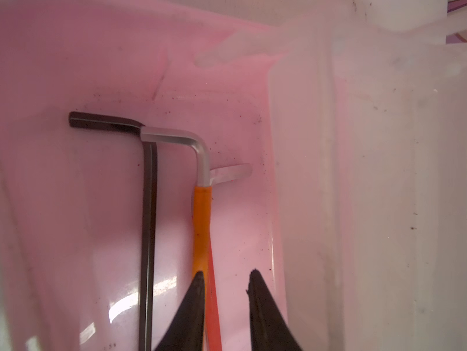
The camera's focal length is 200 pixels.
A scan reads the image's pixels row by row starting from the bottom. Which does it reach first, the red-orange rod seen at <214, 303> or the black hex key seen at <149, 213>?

the red-orange rod

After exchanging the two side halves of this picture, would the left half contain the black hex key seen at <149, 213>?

no

